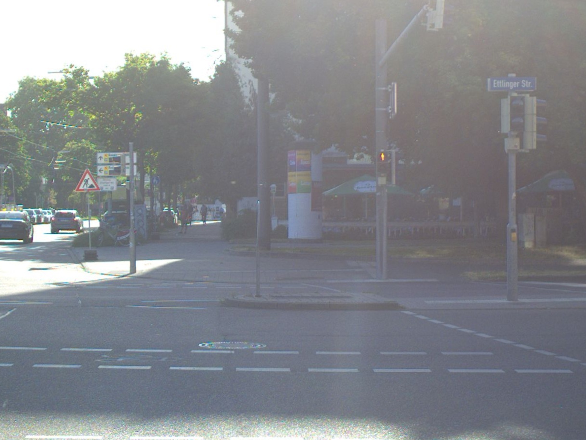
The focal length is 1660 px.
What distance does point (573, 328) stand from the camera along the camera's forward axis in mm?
21333

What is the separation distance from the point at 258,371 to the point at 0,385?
2.85 metres

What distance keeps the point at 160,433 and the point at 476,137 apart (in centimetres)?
3686

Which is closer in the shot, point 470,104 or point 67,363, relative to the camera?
point 67,363

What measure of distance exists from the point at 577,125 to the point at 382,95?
568cm

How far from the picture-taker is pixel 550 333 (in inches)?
808

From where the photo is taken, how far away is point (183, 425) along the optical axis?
39.9ft

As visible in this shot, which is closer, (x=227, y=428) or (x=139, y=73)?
(x=227, y=428)

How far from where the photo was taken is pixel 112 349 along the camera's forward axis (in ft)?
60.2

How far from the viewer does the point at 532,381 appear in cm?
1579

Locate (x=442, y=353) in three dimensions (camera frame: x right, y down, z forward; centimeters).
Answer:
(166, 147, 1844)

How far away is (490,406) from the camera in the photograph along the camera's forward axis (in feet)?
45.5

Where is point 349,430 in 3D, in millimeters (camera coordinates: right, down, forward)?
(413, 1521, 12059)

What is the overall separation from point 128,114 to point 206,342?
5782cm

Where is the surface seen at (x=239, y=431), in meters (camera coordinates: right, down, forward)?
(-0.39, 1.51, 11.92)

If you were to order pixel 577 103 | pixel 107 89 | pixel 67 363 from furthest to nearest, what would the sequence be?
pixel 107 89 → pixel 577 103 → pixel 67 363

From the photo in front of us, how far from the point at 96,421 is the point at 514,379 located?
505 centimetres

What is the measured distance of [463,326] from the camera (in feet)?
70.8

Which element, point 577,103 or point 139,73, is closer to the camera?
point 577,103

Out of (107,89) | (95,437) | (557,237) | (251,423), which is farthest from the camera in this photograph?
(107,89)

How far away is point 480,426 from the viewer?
41.2 ft

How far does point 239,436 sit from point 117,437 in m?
0.86

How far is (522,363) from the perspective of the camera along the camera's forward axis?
56.8 ft
